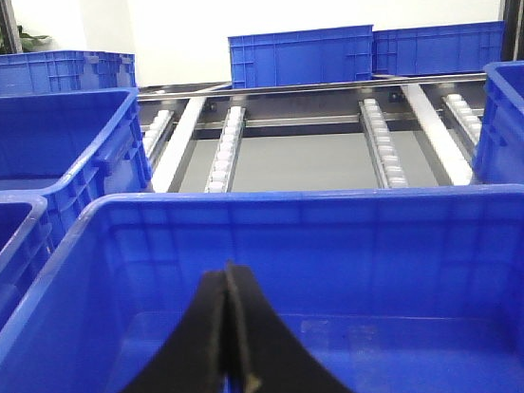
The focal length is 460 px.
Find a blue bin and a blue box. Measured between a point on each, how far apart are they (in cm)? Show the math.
Blue bin: at (398, 286), depth ≈ 47.6 cm
Blue box: at (335, 54), depth ≈ 134.1 cm
Offset across the image ≈ 48.5 cm
Depth offset = 134.1 - 47.6 = 86.5 cm
Total distance = sqrt(offset across the image^2 + depth offset^2) = sqrt(48.5^2 + 86.5^2) = 99.2 cm
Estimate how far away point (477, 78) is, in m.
1.000
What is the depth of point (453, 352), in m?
0.457
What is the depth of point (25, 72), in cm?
147.8
